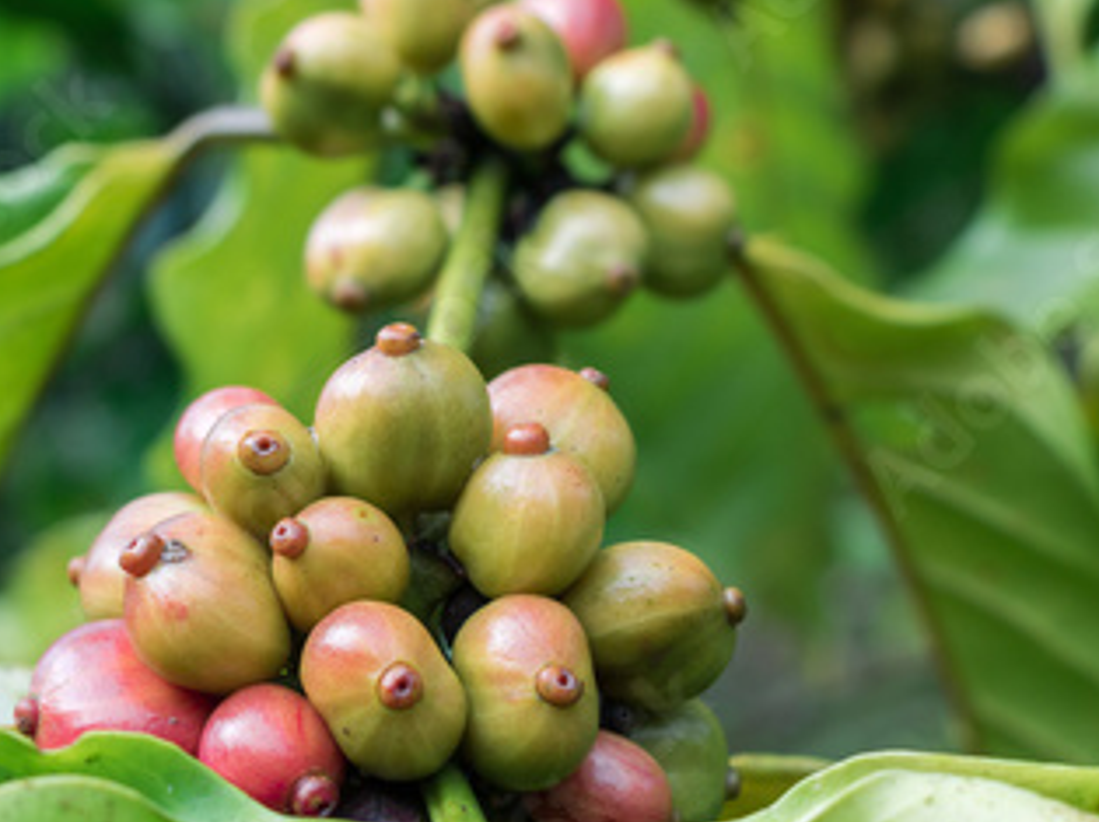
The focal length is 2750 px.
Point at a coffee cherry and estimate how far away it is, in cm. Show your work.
Location: (526, 690)
Edge pixels: (519, 596), (533, 788)
Size in pixels = √((533 - 519)² + (788 - 596)²) = 193 px
Physical size ≈ 1.2 cm
Distance from the camera = focal length · physical size / size in pixels = 2750 · 1.2 / 193 = 17.1 cm
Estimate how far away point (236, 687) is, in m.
0.18
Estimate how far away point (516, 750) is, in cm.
17.0
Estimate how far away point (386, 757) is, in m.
0.17
